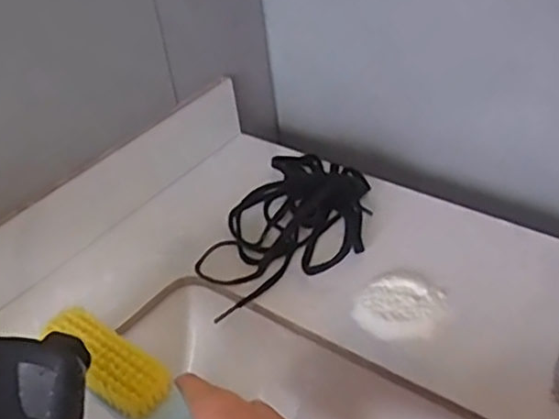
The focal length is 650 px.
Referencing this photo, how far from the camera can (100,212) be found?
569 millimetres

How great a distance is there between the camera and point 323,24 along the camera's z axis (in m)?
0.64

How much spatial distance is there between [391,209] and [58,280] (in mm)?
278

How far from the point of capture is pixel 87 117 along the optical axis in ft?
1.77

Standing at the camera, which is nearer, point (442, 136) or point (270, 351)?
point (270, 351)

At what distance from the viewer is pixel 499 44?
55.4cm

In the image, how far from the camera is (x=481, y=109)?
0.61 meters

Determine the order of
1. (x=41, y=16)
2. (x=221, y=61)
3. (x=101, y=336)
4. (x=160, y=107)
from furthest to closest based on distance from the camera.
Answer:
(x=221, y=61)
(x=160, y=107)
(x=41, y=16)
(x=101, y=336)

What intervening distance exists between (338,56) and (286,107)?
3.38 inches

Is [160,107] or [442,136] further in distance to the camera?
[442,136]

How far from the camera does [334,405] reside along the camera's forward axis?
18.27 inches

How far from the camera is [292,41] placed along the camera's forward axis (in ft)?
2.19

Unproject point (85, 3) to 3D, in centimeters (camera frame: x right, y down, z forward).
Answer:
(-14.9, -15.8, 51.3)

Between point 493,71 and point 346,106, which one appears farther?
point 346,106

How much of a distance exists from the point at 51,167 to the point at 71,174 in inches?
0.65

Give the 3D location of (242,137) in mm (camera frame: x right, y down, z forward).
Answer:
(-37, -73, 667)

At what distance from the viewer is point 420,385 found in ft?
1.35

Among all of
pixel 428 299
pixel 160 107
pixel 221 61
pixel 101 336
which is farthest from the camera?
pixel 221 61

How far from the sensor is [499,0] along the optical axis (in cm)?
52.4

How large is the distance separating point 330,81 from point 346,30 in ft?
0.19

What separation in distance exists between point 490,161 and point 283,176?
0.722 ft

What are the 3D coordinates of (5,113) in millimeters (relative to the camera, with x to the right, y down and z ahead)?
(-214, -75, 521)

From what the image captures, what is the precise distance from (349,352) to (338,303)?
45 mm
